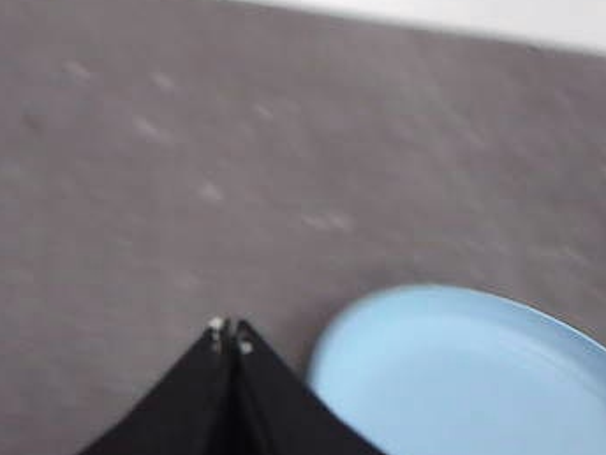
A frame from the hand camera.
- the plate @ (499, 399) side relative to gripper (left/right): Right
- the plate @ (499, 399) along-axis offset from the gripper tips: 23.9 centimeters
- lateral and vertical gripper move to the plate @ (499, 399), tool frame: Right 14.1 centimeters; down 17.9 centimeters
